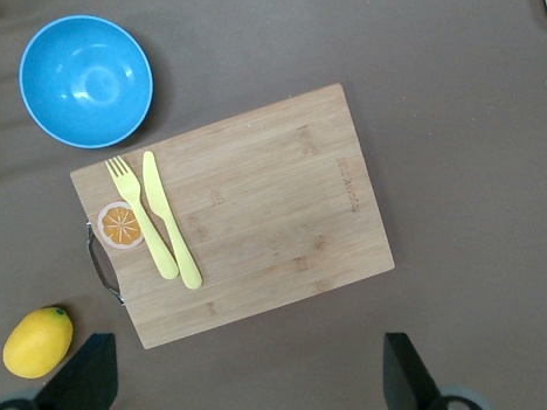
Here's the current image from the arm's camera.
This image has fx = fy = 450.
To pick up the blue bowl, how wide is it across in metres? Format: JSON
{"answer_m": 0.133}

Would a ruler show the orange @ x=118, y=224 as wider than 0.07 meters? Format: JSON
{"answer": false}

Q: distance between the blue bowl @ x=84, y=74 and the orange @ x=118, y=224 in metres? Format: JSON
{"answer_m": 0.175}

